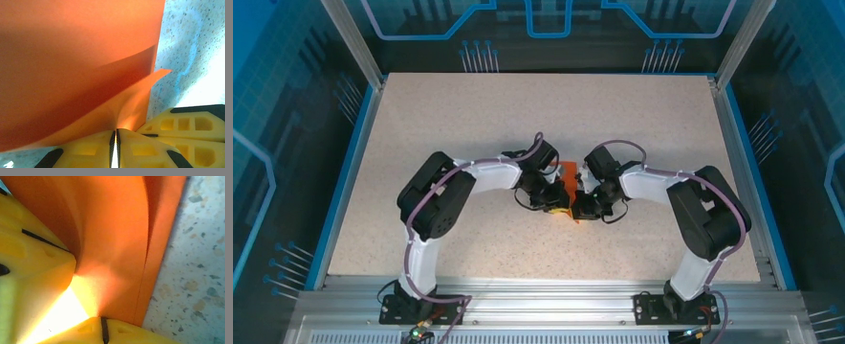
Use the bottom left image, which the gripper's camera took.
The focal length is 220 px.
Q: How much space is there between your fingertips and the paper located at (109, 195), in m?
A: About 0.057 m from the paper located at (109, 195).
